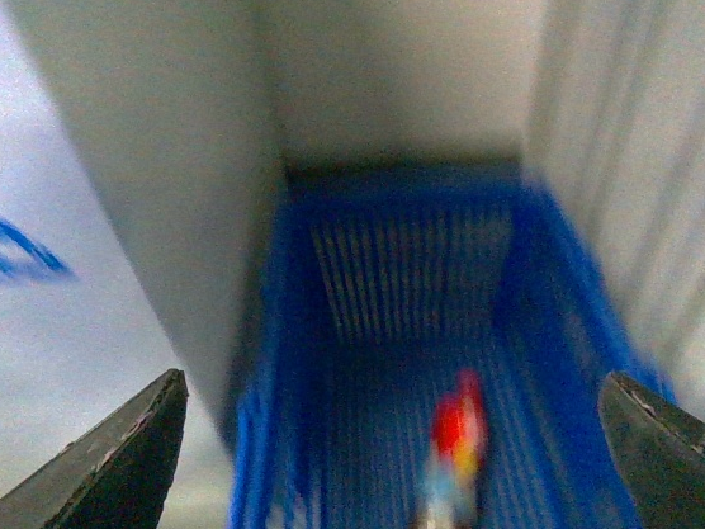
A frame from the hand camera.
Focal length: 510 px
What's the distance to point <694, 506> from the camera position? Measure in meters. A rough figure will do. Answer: 0.08 meters
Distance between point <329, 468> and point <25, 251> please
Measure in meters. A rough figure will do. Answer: 0.47 meters
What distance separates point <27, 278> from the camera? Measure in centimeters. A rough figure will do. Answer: 28 centimeters
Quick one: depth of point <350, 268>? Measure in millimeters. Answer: 701 millimeters
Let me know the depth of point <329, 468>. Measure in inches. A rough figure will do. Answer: 25 inches
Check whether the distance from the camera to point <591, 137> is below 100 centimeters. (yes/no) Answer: yes
